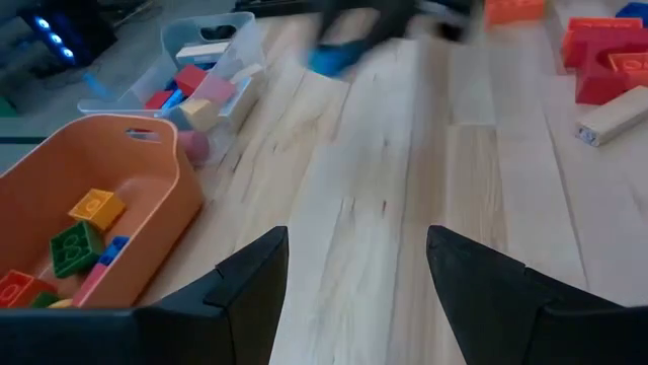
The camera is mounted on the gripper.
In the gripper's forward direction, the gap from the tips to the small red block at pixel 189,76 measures 31.2 cm.
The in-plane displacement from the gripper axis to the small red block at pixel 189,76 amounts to 17.5 cm to the left and 4.5 cm up.
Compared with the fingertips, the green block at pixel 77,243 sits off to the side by 23.0 cm to the left.
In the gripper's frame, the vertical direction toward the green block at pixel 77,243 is down.
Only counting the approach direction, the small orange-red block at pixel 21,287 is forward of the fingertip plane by 13.2 cm.
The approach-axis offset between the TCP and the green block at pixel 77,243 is 15.3 cm.
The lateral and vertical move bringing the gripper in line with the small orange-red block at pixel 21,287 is 26.9 cm to the left and 12.0 cm down.
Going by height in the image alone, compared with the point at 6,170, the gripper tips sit lower.
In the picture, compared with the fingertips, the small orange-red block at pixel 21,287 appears lower.
